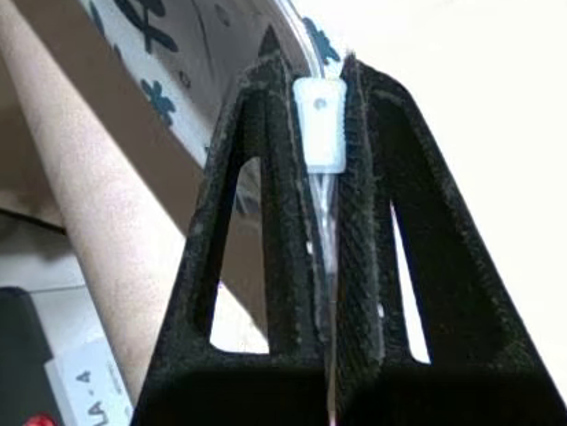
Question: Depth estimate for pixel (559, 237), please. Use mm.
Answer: 289 mm

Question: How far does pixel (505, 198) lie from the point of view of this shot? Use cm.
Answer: 29.3 cm

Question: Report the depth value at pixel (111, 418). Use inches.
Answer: 30.4 in

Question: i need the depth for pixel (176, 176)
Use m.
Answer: 0.298 m

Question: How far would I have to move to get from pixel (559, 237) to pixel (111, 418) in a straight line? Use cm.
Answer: 56.5 cm

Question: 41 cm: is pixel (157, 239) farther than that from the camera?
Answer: no

